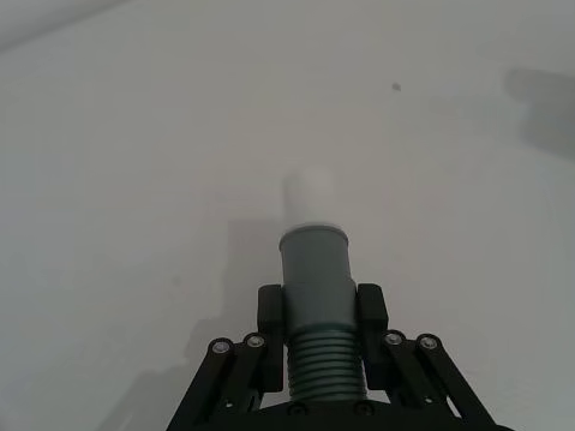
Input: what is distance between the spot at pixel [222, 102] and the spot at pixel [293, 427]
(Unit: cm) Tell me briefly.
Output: 22.6 cm
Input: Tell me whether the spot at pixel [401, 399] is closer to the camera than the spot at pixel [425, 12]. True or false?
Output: true
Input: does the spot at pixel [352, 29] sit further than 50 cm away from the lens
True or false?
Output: false
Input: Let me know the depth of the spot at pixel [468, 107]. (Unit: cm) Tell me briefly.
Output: About 27.9 cm from the camera.
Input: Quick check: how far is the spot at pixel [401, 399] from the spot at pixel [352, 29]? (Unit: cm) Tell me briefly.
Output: Estimated: 26.3 cm.
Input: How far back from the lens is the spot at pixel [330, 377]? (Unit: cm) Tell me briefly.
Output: It's 14.3 cm away.
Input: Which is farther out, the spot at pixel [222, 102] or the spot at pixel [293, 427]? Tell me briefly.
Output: I'd go with the spot at pixel [222, 102].
